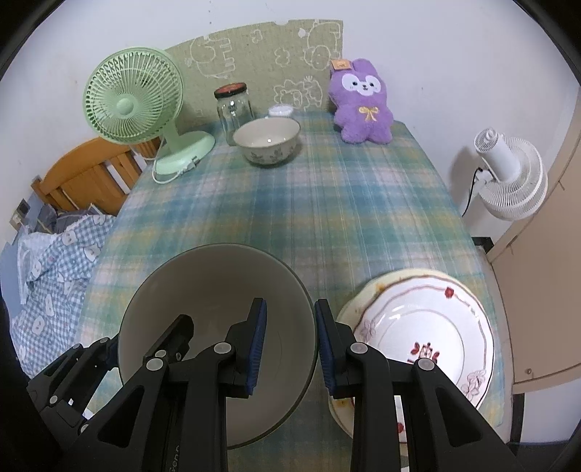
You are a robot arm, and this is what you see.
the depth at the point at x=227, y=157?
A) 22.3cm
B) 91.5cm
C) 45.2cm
C
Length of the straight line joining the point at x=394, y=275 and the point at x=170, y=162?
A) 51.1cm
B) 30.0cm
A
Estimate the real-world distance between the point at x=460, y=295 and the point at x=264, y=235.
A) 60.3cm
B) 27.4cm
B
